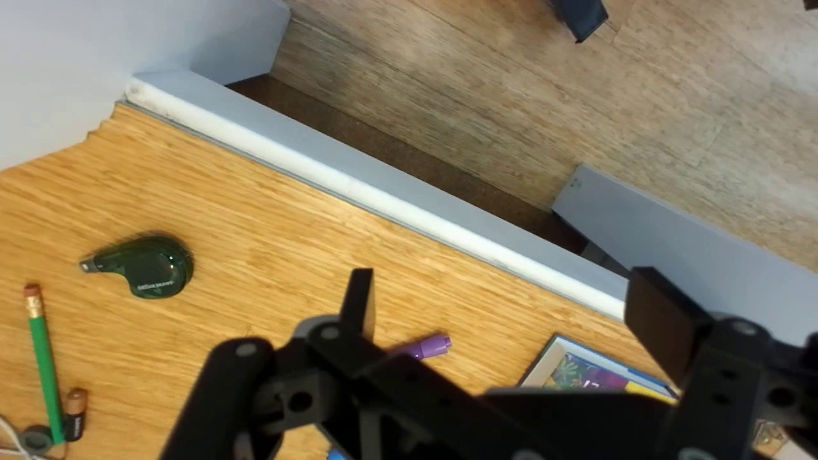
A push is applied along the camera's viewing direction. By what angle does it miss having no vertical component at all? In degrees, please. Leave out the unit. 67
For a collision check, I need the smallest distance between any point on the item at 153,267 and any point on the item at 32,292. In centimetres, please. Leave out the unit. 4.2
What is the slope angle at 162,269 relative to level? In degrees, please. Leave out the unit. 9
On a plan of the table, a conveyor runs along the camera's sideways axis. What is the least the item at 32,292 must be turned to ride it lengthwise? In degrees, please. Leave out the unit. 82
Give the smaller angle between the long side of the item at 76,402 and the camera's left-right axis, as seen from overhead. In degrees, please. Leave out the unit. 77
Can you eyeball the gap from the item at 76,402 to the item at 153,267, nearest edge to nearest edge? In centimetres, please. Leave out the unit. 12.3
